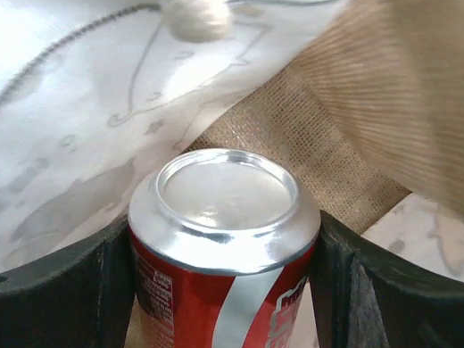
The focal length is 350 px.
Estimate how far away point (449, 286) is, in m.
0.067
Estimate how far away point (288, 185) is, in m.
0.122
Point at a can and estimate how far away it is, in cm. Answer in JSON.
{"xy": [225, 223], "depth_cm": 10.3}
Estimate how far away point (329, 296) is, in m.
0.117
